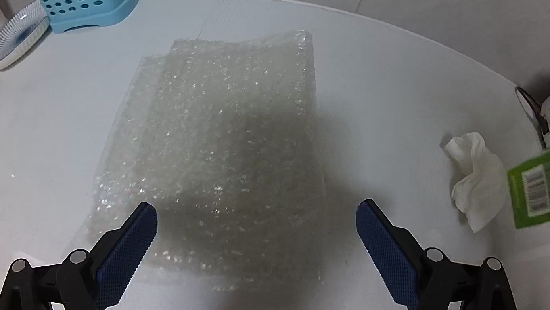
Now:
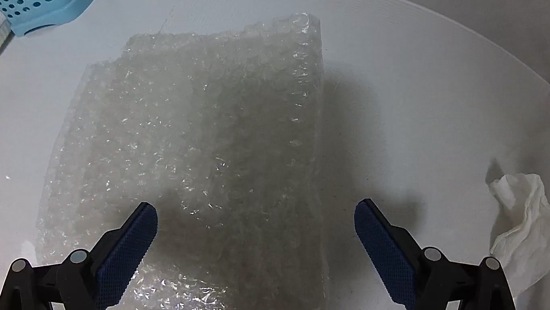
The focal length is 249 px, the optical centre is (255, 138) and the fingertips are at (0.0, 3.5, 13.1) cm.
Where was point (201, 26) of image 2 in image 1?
[228, 36]
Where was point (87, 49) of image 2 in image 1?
[136, 48]
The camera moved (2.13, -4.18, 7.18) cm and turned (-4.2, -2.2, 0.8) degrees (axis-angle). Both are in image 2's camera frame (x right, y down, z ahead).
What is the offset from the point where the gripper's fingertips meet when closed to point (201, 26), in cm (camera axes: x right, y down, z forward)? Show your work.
Match in image 1: (228, 36)
Lens distortion: too large to triangulate
Estimated depth ~ 18.1 cm
Right of the camera ~ -4.3 cm
Down from the camera ~ -8.9 cm
From the fingertips = (right, down, depth) - fingertips = (-4.3, -8.9, 18.1) - (0.0, 3.5, 13.1) = (-4.3, -12.4, 5.0) cm
If I closed now, would that point be between the fingertips? no
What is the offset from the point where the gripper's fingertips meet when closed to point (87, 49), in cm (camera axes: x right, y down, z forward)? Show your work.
Match in image 1: (136, 48)
Lens distortion: too large to triangulate
Estimated depth ~ 17.9 cm
Right of the camera ~ -15.4 cm
Down from the camera ~ -8.1 cm
From the fingertips = (right, down, depth) - fingertips = (-15.4, -8.1, 17.9) - (0.0, 3.5, 13.1) = (-15.4, -11.6, 4.8) cm
If I closed now, would that point be between the fingertips? no
